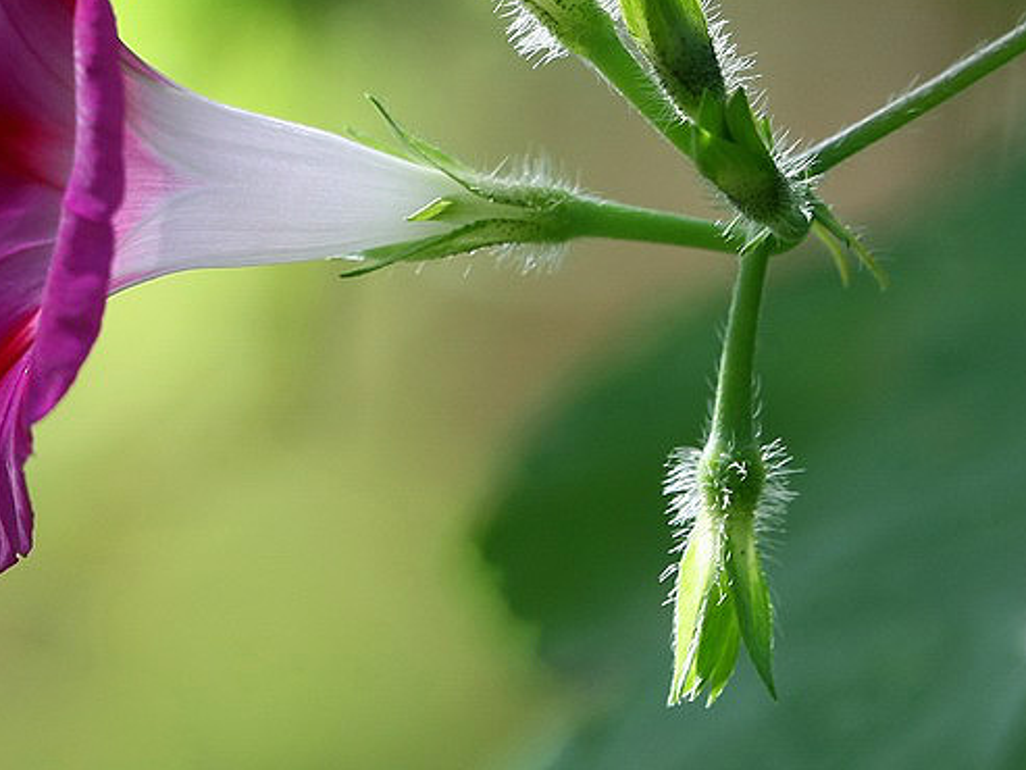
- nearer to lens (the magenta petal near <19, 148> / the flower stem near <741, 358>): the flower stem
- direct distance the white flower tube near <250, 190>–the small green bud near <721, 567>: 4.1 centimetres
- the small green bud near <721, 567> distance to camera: 19.5 centimetres
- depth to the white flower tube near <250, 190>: 21.2 centimetres
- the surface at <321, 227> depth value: 21.1 centimetres
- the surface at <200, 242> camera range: 21.2 centimetres
